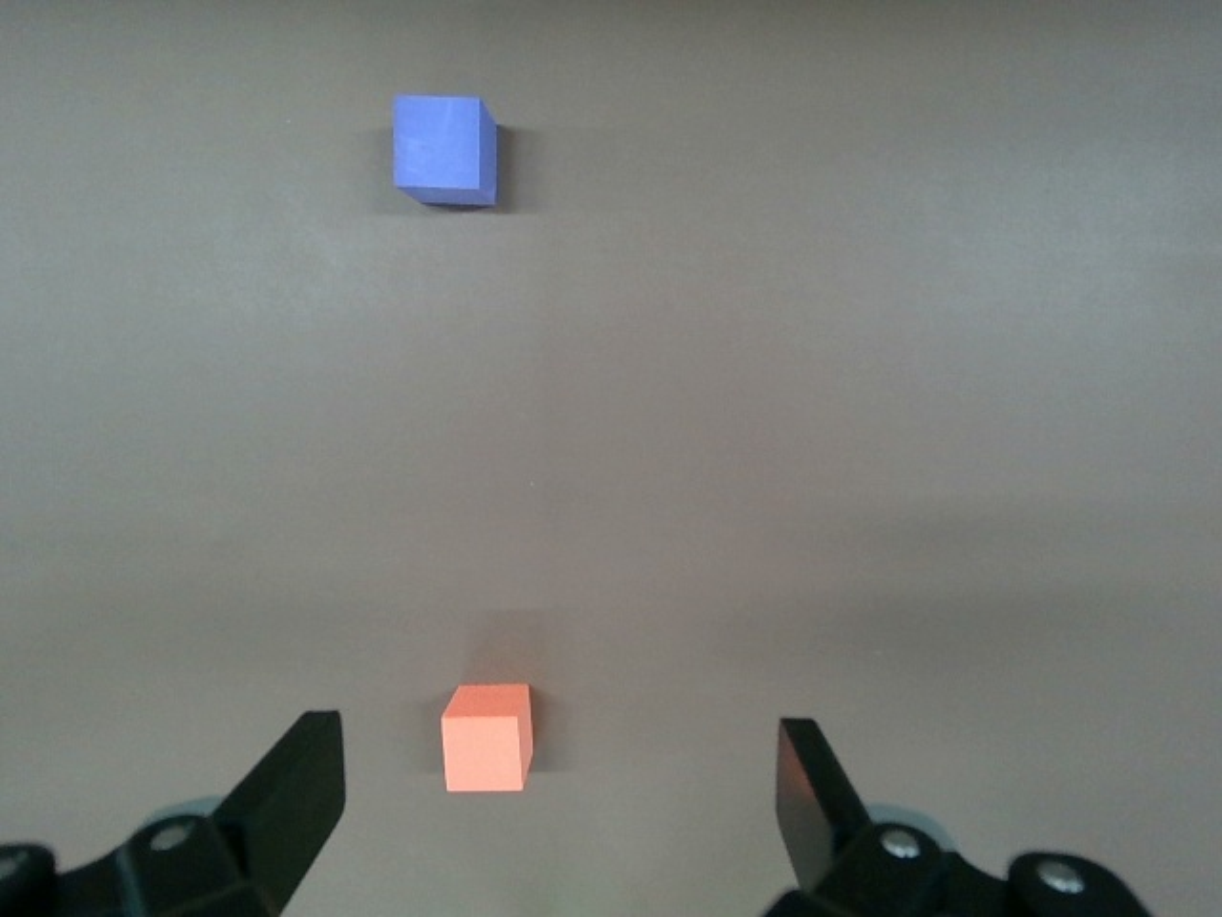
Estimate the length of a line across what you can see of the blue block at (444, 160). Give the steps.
True size ≈ 6.9 cm
Edges: (444, 98), (444, 203)
Size in the image = 203 - 98 = 105 px
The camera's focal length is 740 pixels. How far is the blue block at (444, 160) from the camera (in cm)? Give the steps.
Depth = focal length × true size / size in the image = 740 × 6.9 / 105 = 48.6 cm
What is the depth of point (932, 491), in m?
0.59
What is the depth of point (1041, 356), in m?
0.58
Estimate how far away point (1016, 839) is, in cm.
64.1
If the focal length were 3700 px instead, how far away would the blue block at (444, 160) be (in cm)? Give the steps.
Depth = focal length × true size / size in the image = 3700 × 6.9 / 105 = 243.1 cm
